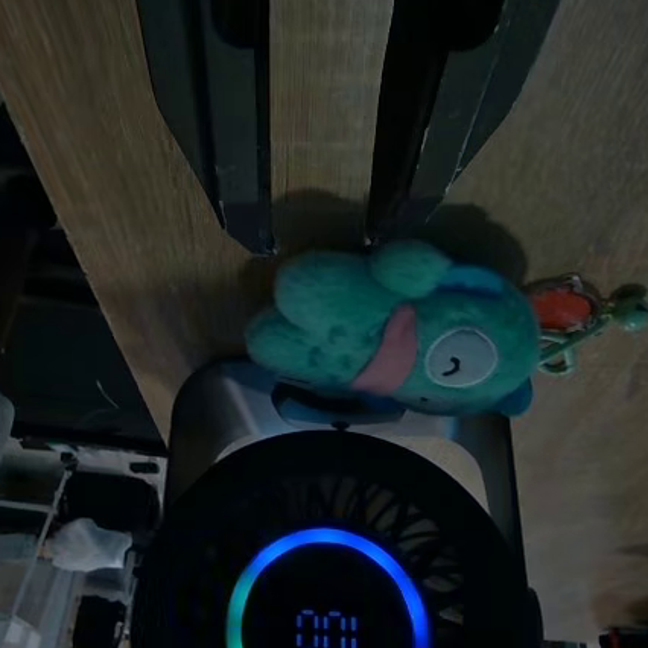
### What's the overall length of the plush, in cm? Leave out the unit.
9.2

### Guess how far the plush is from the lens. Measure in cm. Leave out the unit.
19.7

